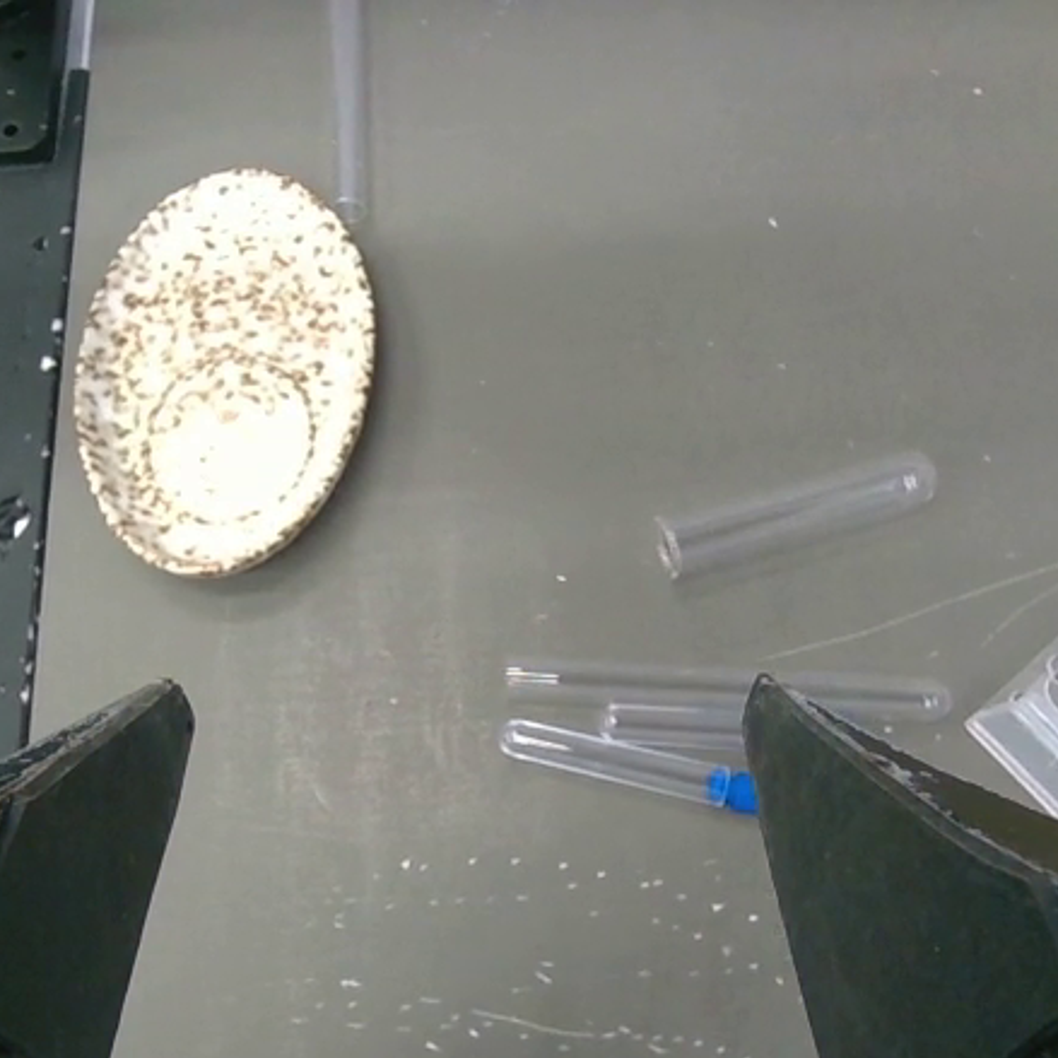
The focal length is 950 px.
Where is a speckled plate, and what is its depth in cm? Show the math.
Location: (225, 360)
Opposite edges: (80, 344), (364, 401)
Span in the image = √((364 − 80)² + (401 − 344)²) = 290 px
Actual span ≈ 11.4 cm
Distance from the camera = focal length × actual span ÷ span in the image = 950 × 11.4 ÷ 290 = 37.3 cm
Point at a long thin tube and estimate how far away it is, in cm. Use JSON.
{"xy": [353, 167], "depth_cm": 38.9}
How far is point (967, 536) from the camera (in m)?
0.334
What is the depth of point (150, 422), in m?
0.356
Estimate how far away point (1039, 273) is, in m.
0.360
